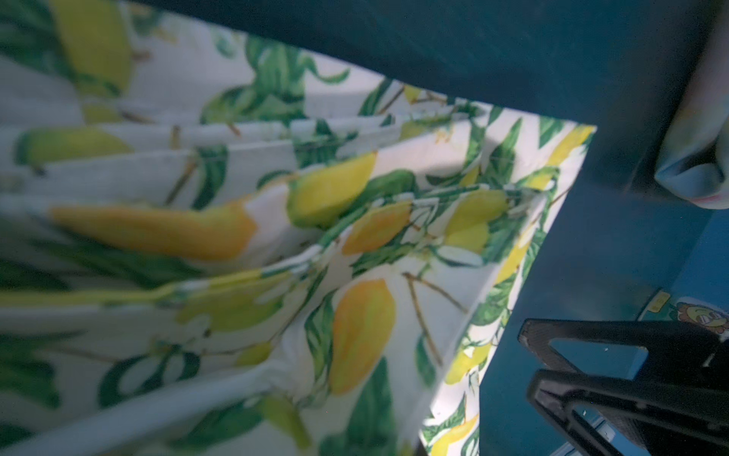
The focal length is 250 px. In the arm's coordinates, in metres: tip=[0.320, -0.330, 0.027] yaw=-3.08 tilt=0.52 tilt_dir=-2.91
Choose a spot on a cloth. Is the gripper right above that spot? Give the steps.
Cloth: pixel (277, 224)
Spot straight below the gripper: (353, 367)
Gap right in the picture ≈ -0.022 m
Gap up in the picture ≈ 0.061 m
Picture right, in the arm's axes = (cos(yaw), sin(yaw)) = (cos(-3.08), sin(-3.08)) = (-0.998, -0.062)
Picture up, in the arm's axes = (-sin(yaw), cos(yaw)) = (0.062, -0.998)
Move = gap right * picture right + gap up * picture up = -0.022 * (-0.998, -0.062) + 0.061 * (0.062, -0.998) = (0.026, -0.060) m
New position = tip + move = (0.320, -0.330) + (0.026, -0.060) = (0.346, -0.390) m
Length of the move = sqrt(0.026^2 + (-0.060)^2) = 0.065 m
Lined up (within 0.02 m)? 0.065 >= 0.02, so no
